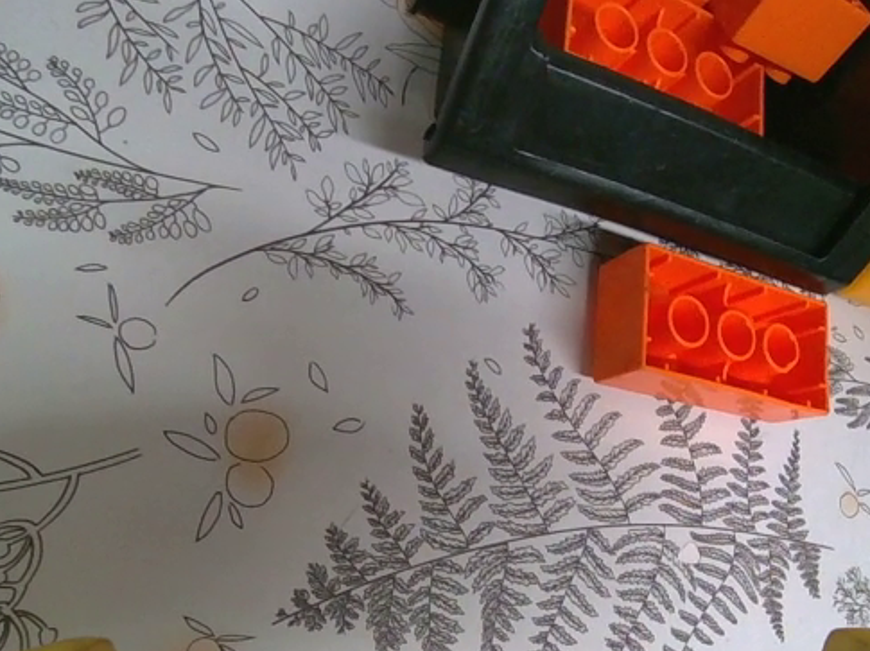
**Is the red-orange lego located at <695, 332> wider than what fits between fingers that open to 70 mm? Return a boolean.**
false

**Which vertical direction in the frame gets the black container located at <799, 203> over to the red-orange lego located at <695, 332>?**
down

